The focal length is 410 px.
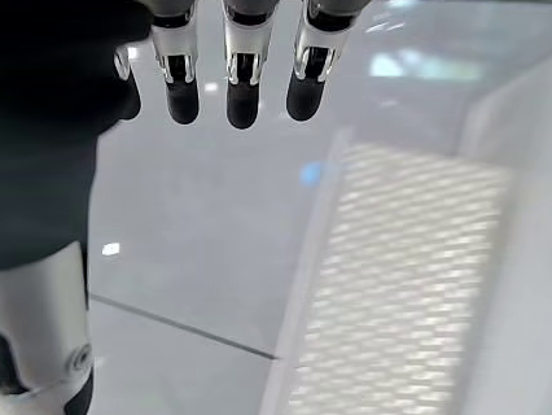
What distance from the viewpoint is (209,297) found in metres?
0.668

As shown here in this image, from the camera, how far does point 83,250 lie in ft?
0.222

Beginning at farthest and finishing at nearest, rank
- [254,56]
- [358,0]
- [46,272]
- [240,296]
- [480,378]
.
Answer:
[240,296]
[480,378]
[254,56]
[358,0]
[46,272]

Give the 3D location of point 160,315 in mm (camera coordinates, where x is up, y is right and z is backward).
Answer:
(-186, -199, -672)

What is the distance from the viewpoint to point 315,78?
16.3 cm

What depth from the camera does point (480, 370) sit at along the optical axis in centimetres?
35.3

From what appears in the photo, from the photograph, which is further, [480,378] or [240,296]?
[240,296]

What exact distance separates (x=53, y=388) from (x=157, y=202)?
63.7 centimetres

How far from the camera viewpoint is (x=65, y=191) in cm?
5.7

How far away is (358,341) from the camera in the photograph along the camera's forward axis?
14.80 inches

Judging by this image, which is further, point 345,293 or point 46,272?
point 345,293

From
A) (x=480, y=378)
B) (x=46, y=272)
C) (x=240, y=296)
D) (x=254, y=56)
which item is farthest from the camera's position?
(x=240, y=296)

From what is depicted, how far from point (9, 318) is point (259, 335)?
0.613 metres

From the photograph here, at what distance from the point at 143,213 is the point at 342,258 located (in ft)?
1.371

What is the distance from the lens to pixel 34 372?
0.068 meters

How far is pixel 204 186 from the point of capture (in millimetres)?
678

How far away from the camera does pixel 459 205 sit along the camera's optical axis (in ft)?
1.269

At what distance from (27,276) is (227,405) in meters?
0.660

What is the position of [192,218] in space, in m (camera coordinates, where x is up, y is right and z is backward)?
(-0.018, -0.141, -0.678)

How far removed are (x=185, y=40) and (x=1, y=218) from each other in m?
0.122

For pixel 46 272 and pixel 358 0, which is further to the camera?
pixel 358 0

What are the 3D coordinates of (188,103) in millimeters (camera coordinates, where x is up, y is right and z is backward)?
(49, -41, -192)
